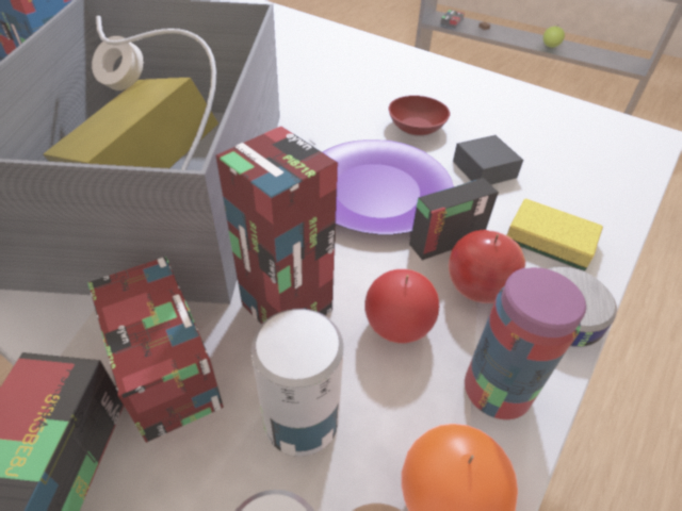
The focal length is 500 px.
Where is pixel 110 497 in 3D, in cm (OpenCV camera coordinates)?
(-18.1, 19.0, 39.3)

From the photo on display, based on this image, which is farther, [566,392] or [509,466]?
[566,392]

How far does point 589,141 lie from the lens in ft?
2.548

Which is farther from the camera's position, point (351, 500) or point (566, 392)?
point (566, 392)

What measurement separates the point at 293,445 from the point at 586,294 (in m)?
0.329

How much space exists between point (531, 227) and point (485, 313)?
0.435 ft

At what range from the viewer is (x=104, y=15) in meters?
0.692

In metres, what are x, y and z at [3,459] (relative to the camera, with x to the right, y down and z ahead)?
(-0.229, 0.139, 0.340)

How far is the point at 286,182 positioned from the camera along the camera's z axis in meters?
0.371

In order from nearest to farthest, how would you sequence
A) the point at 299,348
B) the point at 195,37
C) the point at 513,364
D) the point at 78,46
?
1. the point at 299,348
2. the point at 513,364
3. the point at 195,37
4. the point at 78,46

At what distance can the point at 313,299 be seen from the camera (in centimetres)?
48.6

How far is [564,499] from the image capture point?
1220mm

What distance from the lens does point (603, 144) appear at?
30.38 inches

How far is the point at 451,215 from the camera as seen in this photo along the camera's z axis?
54.9cm

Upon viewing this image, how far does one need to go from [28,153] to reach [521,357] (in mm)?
572

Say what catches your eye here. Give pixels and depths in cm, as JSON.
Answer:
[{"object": "plate", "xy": [383, 183], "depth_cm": 67.7}, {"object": "bowl", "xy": [418, 114], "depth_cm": 80.1}, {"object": "box", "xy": [140, 127], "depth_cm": 53.2}]

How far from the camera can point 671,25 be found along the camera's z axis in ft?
5.157

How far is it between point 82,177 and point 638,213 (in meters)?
0.653
